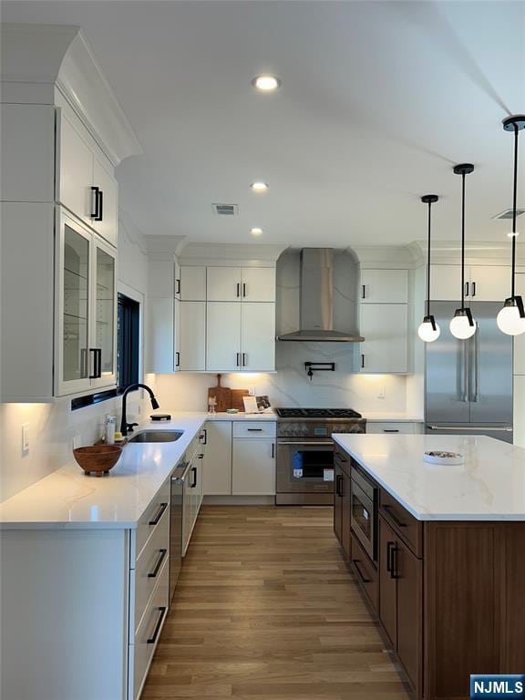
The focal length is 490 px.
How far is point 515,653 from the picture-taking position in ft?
6.29

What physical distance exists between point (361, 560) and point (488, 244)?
11.0 ft

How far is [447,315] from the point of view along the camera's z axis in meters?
4.84

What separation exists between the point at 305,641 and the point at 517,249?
13.8ft

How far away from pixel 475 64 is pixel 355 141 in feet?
2.53

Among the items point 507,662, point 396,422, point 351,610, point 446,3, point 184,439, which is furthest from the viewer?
point 396,422

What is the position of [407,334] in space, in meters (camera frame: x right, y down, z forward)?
(1.54, -0.16, 5.18)

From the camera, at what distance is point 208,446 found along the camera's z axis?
4.88 metres

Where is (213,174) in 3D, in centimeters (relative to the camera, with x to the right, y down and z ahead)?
(-31, -111, 308)

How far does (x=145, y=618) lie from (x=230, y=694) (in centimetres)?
55

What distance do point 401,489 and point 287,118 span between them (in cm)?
181

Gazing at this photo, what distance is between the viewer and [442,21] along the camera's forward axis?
5.35ft

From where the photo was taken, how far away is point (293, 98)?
2135mm

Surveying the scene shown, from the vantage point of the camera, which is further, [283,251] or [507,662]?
[283,251]

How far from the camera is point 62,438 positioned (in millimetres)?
2590

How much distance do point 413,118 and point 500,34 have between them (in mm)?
619

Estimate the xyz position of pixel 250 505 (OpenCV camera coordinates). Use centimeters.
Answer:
(-13, 159, 499)

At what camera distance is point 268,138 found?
255cm

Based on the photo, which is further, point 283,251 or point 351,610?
point 283,251

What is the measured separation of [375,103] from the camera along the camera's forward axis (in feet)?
7.13

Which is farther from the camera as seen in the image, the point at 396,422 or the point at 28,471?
the point at 396,422

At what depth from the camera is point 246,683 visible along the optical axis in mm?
2236

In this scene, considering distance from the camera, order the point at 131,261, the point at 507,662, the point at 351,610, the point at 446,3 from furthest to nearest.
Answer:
the point at 131,261 → the point at 351,610 → the point at 507,662 → the point at 446,3
